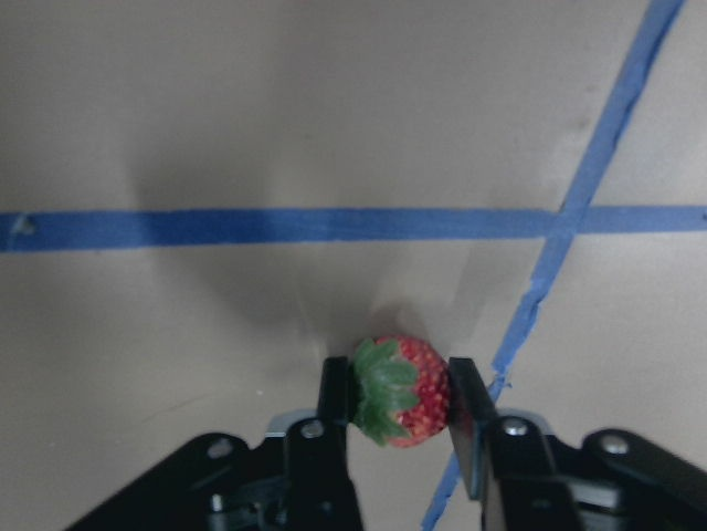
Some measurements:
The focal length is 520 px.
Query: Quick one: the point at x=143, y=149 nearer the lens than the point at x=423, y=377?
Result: Yes.
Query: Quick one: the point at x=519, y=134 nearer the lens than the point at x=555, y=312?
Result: Yes.
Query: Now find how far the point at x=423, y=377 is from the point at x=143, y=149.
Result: About 8.9cm.
